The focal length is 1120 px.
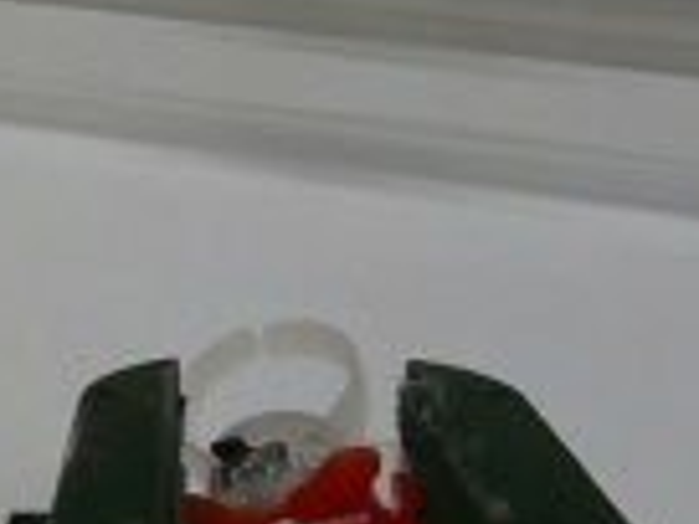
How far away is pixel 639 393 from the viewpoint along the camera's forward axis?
0.179 meters

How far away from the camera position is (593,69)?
23.5 cm

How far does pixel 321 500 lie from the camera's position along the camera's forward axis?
89mm

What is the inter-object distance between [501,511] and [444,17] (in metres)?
0.183

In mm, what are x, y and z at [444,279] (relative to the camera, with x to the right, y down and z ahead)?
(15, 3, 194)

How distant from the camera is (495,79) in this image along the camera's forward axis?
0.232 m

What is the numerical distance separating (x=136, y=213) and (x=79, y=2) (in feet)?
0.229

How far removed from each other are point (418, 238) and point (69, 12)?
0.329 feet

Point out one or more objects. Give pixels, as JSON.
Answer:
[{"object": "clear band", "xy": [352, 387]}]

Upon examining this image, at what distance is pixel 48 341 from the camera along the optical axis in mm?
181

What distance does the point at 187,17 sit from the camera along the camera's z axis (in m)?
0.245

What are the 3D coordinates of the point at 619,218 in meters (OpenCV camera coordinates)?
(0.046, -0.007, 0.206)

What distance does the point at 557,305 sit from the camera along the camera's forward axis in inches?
7.52

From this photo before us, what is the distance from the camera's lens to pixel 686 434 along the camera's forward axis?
17.4cm
